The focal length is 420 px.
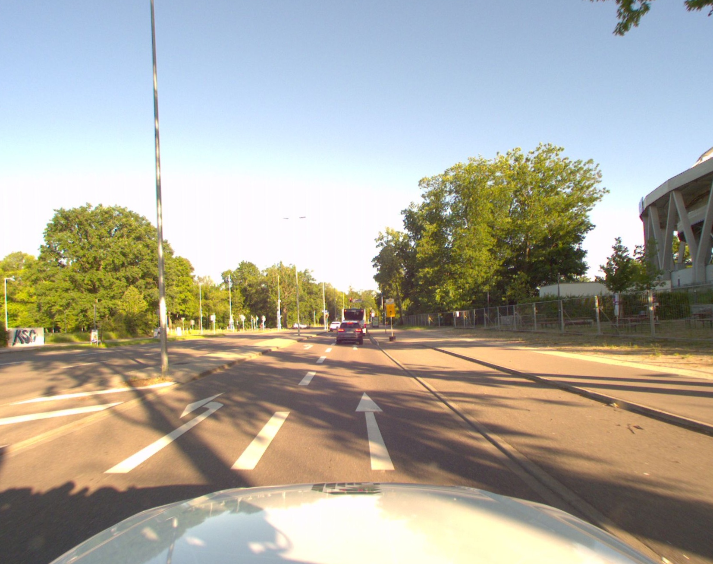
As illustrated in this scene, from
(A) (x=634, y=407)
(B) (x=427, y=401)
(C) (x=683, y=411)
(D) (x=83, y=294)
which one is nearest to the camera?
(C) (x=683, y=411)

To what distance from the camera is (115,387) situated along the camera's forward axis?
9.97 meters

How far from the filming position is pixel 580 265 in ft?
187

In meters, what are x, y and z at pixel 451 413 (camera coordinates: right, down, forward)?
(1.61, 2.22, 6.99)

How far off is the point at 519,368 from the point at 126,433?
9536 mm

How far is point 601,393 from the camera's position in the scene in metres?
7.38

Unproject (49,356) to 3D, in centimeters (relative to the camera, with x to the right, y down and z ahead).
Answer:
(-1648, 393, 2150)

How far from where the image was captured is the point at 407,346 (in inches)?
982

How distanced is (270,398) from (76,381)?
22.0 feet

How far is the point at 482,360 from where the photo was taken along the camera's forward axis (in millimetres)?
13745

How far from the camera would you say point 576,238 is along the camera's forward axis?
6014 cm

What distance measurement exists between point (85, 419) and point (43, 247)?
2558 inches

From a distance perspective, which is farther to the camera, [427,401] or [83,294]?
[83,294]

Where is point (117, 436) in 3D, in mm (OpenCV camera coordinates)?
(-3383, 2145, 5594)

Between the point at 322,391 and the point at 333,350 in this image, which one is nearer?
the point at 322,391

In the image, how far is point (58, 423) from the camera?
618cm

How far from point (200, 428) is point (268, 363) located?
1005 cm

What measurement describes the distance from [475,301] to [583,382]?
5145 cm

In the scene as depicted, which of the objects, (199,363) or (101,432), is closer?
(101,432)

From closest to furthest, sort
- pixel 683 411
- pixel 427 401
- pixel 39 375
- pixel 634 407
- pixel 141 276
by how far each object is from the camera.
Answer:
pixel 683 411 → pixel 634 407 → pixel 427 401 → pixel 39 375 → pixel 141 276

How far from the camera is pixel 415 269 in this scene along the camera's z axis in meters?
71.6

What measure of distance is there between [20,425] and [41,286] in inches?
2356

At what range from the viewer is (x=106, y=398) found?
27.3 ft
